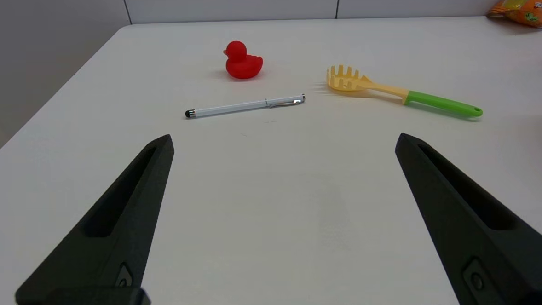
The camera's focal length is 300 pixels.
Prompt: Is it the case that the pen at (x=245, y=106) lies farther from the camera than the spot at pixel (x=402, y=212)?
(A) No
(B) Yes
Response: B

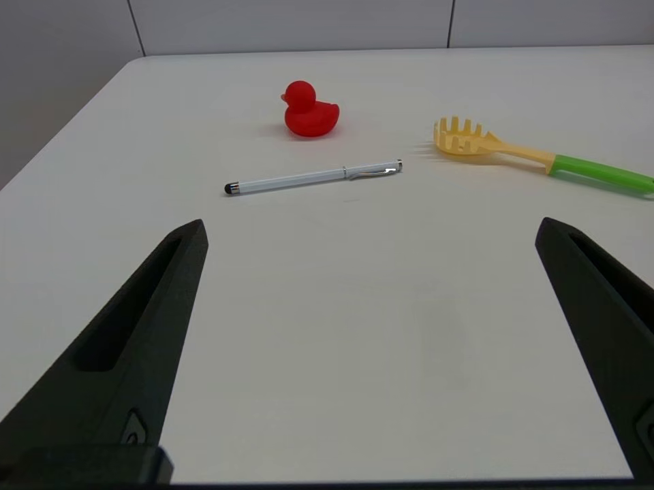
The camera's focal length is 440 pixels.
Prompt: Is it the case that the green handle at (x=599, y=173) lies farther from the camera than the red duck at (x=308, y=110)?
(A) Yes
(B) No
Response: B

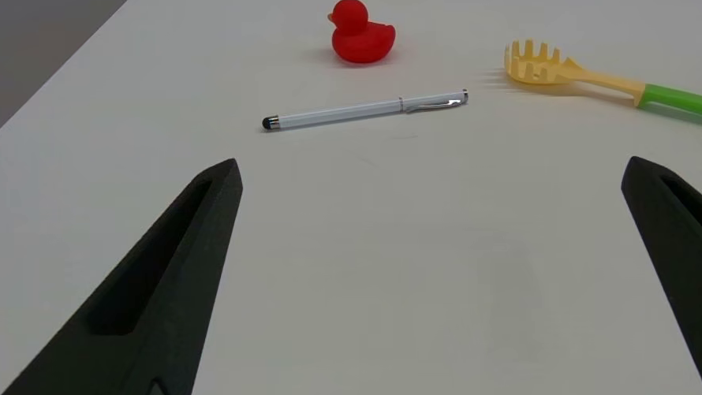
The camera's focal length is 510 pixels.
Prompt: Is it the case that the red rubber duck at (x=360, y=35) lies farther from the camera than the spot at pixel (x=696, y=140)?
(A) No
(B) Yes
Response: B

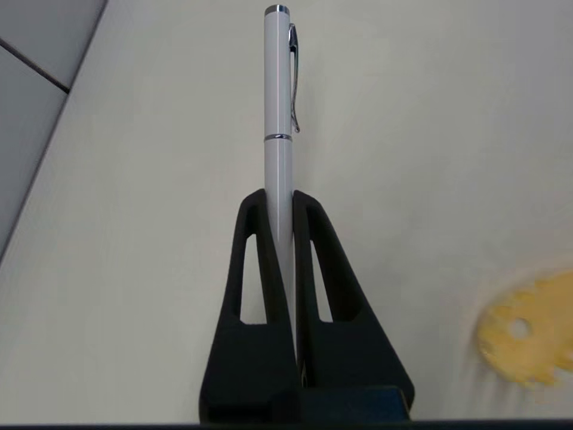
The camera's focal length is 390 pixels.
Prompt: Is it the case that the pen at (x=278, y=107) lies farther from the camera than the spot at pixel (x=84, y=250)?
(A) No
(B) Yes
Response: A

